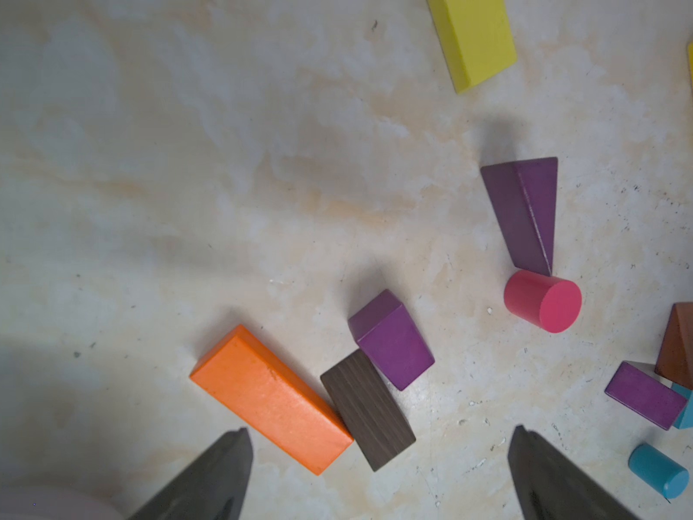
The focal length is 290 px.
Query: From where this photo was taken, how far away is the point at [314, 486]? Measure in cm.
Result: 18.1cm
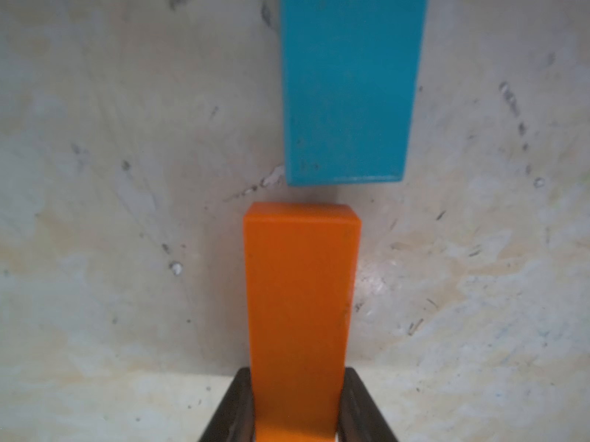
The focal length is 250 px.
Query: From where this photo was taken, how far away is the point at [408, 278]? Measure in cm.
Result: 8.6cm
